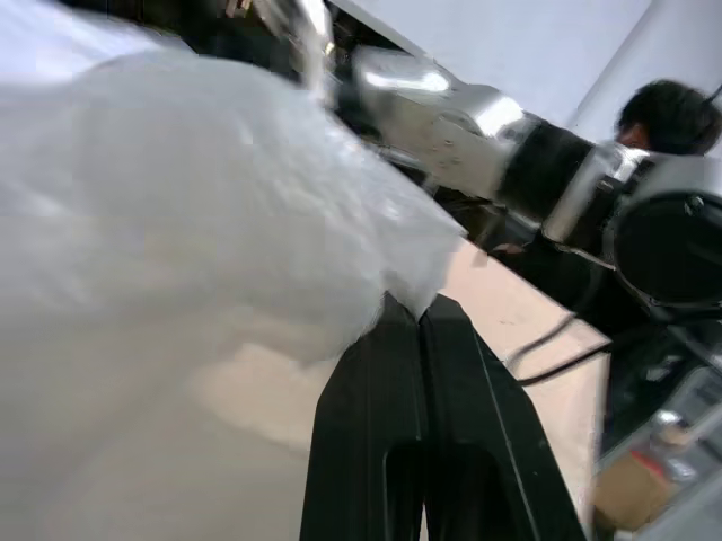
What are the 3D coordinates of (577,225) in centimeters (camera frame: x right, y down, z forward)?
(11.7, -2.5, 24.0)

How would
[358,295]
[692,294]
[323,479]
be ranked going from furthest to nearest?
[692,294], [358,295], [323,479]

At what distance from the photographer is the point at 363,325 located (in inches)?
3.10

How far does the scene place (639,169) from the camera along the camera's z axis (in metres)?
0.221

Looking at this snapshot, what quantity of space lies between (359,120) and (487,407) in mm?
233

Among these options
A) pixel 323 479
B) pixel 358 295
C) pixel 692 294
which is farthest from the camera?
pixel 692 294

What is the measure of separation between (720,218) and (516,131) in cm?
10.6

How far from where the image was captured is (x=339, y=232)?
0.084 meters

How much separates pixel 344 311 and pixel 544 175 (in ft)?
0.651

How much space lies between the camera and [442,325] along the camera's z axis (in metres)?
0.075

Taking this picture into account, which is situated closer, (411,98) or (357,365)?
(357,365)

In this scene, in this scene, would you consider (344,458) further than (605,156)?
No

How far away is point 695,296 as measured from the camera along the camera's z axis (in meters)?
0.203

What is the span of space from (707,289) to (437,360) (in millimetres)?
195

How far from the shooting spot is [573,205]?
0.237 metres

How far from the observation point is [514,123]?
248 mm

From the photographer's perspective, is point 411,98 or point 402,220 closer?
point 402,220

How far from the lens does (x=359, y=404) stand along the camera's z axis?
0.062 metres

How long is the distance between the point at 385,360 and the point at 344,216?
3.0cm

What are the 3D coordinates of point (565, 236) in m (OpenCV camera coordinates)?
(0.114, -0.020, 0.248)

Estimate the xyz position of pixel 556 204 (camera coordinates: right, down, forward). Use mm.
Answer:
(107, -37, 243)

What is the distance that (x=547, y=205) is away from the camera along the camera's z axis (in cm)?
24.6
